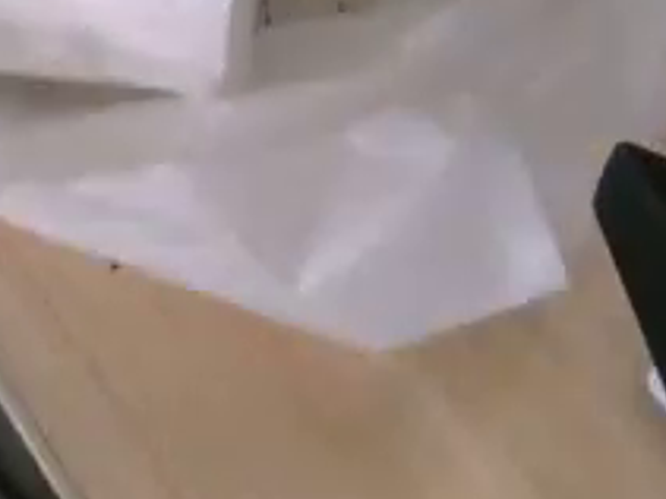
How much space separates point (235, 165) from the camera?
255mm

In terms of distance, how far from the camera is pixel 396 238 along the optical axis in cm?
22.0

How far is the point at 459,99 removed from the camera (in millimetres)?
270

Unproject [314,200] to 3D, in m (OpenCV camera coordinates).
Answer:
(-0.005, -0.010, 0.221)

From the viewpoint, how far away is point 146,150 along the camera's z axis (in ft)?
0.84

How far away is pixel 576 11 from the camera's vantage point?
28.3cm

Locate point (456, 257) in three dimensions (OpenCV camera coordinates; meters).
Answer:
(0.025, 0.002, 0.224)

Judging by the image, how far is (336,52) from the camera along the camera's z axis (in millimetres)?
293

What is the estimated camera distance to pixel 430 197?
220 mm

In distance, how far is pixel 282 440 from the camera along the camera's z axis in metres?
0.31

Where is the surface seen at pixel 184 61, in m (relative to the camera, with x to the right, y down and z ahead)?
(-0.039, -0.049, 0.265)

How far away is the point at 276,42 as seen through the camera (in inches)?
11.82
